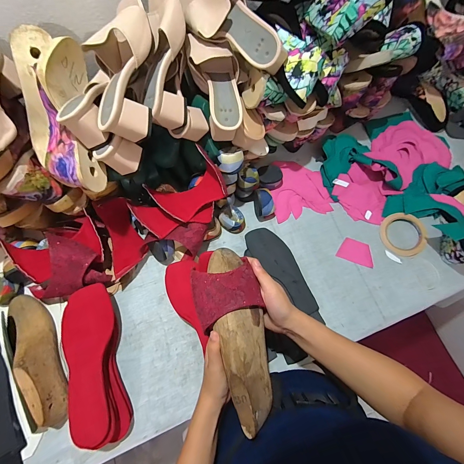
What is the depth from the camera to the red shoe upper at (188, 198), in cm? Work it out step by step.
Opposite edges: (164, 211), (215, 165)
Physical span across the line of sight ~ 13.6 cm
Span in the image = sqrt((215 - 164)**2 + (211 - 165)**2) = 69 px
Focal length ~ 260 px
Depth = focal length * physical span / span in the image = 260 * 13.6 / 69 = 51.2 cm
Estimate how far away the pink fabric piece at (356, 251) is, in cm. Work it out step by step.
Opposite edges: (336, 252), (373, 266)
Physical span across the line of sight ~ 9.1 cm
Span in the image = sqrt((373 - 336)**2 + (266 - 252)**2) = 40 px
Depth = focal length * physical span / span in the image = 260 * 9.1 / 40 = 59.1 cm
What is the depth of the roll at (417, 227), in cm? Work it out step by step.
Opposite edges: (379, 234), (427, 234)
Physical span across the line of sight ~ 10.9 cm
Span in the image = 427 - 379 = 48 px
Depth = focal length * physical span / span in the image = 260 * 10.9 / 48 = 59.0 cm
